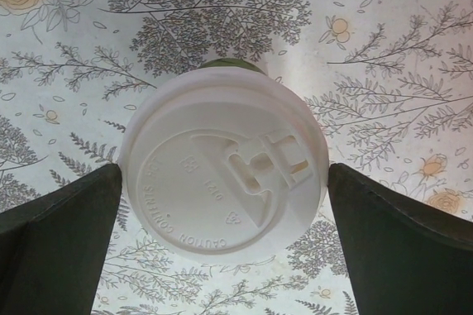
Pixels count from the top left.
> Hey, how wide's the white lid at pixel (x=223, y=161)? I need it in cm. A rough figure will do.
8 cm
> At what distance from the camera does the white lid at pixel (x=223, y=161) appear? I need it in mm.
139 mm
